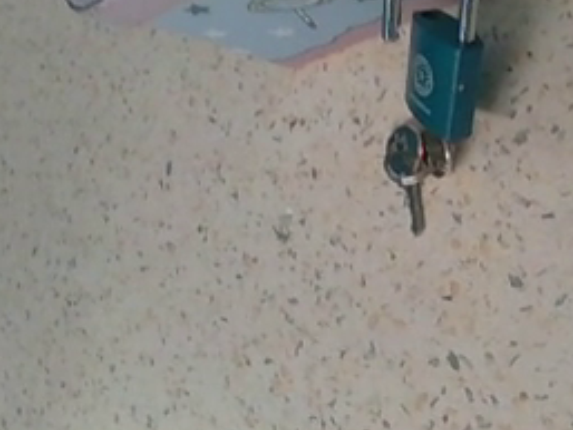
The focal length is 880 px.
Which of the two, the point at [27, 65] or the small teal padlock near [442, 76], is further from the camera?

point at [27, 65]

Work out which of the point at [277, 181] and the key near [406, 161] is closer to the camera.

key near [406, 161]

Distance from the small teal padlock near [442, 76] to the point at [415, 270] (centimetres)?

5.5

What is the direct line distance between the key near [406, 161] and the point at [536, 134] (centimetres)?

3.6

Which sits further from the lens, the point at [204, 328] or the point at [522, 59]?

point at [204, 328]

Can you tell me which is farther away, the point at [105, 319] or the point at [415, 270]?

point at [105, 319]

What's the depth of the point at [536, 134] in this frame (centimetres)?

21.1

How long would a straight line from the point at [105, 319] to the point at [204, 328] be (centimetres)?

5.8

